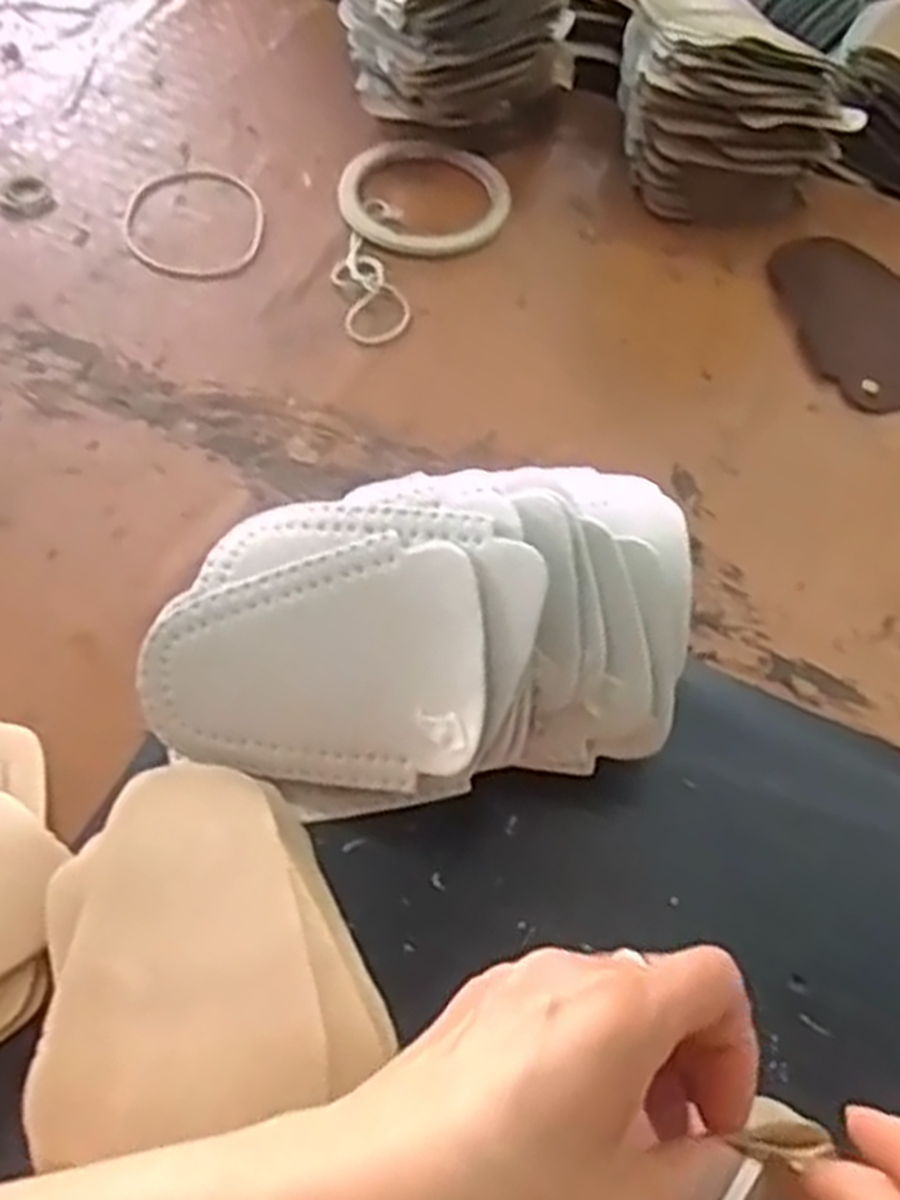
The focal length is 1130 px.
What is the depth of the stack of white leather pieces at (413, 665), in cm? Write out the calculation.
Opposite edges: (135, 686), (691, 588)
Actual size ~ 20.8 cm
Apparent size = sqrt((691 - 135)**2 + (686 - 588)**2) = 565 px
Distance = focal length * actual size / apparent size = 1130 * 20.8 / 565 = 41.6 cm
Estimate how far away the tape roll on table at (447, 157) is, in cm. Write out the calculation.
Opposite edges: (336, 198), (511, 198)
Actual size ~ 9.7 cm
Apparent size = 511 - 336 = 175 px
Distance = focal length * actual size / apparent size = 1130 * 9.7 / 175 = 62.6 cm
